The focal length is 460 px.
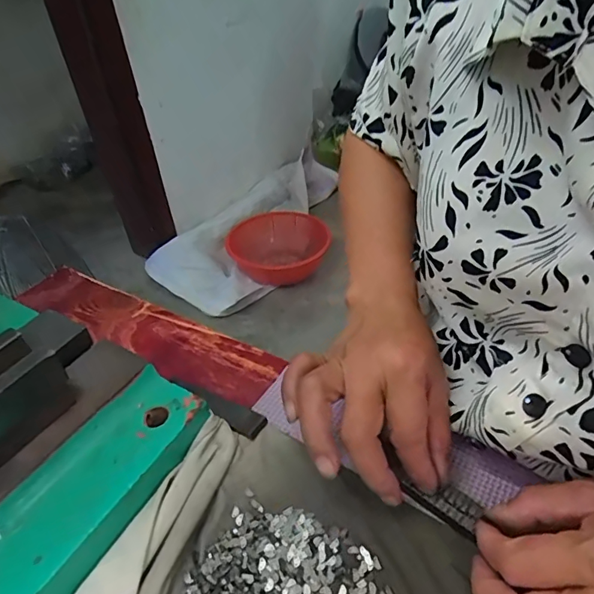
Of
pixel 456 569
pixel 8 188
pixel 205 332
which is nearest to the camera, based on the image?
pixel 456 569

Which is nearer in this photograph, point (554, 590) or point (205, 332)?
point (554, 590)

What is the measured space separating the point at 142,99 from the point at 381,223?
148.2cm

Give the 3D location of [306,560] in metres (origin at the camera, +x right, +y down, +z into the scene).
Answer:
(0.005, 0.146, 0.253)

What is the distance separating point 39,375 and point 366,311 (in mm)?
201

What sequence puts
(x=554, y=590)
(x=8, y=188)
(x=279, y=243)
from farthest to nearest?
(x=8, y=188) → (x=279, y=243) → (x=554, y=590)

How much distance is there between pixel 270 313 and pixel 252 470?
1.31 m

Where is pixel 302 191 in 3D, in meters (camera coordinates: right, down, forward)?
(0.024, -0.497, 2.161)

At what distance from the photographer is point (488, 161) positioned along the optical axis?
0.770ft

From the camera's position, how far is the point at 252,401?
0.35 meters

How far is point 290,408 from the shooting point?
0.850 ft

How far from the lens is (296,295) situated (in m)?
1.69

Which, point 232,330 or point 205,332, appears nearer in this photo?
point 205,332

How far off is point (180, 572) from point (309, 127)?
232.2 cm

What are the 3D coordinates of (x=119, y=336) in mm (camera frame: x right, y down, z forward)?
(-164, 36, 422)

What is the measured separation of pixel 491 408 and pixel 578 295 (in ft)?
0.28

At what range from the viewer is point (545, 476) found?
0.896 feet

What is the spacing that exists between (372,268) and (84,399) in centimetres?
21.7

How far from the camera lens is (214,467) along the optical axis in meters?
0.28

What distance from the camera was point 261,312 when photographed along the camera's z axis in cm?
158.9

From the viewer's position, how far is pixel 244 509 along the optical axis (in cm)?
27.7

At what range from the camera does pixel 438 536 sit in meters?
0.26
